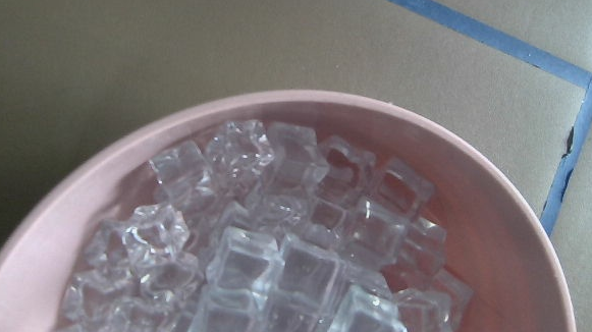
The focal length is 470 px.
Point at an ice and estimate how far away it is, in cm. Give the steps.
Location: (365, 323)
Edges: (334, 317), (397, 317)
Size in the image = 397 - 334 = 63 px
Real size ≈ 2.5 cm
Depth = focal length · real size / size in the image = 470 · 2.5 / 63 = 18.7 cm
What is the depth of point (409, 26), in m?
0.253
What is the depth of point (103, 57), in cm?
22.8
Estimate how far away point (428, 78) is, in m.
0.256
